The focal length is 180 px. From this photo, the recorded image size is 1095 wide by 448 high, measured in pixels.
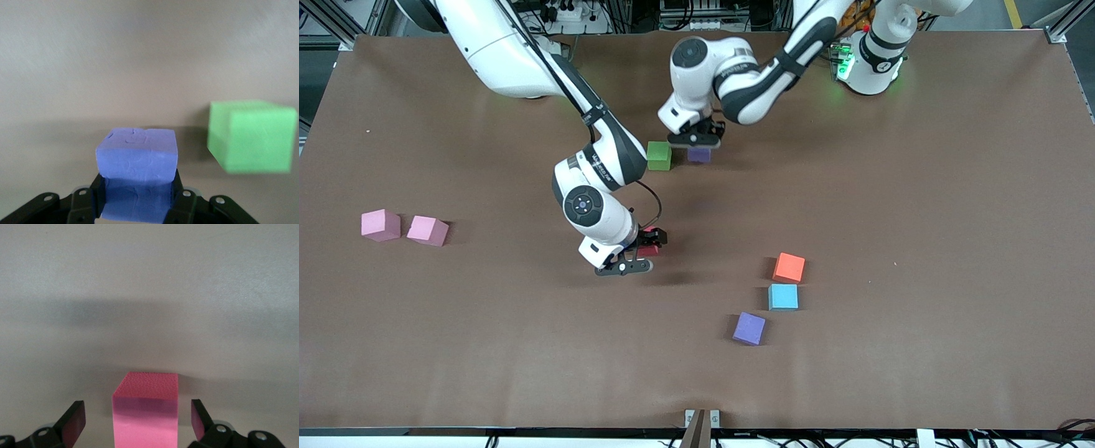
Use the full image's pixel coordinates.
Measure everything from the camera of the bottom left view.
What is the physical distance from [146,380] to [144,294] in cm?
9.5

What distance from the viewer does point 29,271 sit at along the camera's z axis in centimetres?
21.4

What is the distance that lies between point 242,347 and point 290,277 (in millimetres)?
83

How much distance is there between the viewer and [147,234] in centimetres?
18.8

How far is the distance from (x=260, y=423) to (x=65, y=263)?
0.967 ft

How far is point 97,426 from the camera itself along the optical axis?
0.243 meters

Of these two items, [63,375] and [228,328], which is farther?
[63,375]

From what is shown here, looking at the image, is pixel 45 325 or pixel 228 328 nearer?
pixel 228 328

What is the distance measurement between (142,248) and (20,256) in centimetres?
14.6

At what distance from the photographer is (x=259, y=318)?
189mm

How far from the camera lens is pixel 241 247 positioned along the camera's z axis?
7.03 inches

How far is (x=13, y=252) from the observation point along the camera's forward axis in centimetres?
21.1

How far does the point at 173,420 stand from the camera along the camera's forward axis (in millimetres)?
160

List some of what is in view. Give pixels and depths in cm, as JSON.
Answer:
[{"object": "red block", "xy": [146, 408], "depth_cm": 16.2}]

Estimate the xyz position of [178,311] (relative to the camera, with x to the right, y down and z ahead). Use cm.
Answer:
(3.1, -2.8, 19.9)

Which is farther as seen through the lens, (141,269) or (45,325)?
(45,325)

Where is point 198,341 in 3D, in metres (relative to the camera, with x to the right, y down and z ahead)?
(0.053, 0.006, 0.203)

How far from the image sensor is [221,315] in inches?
7.63
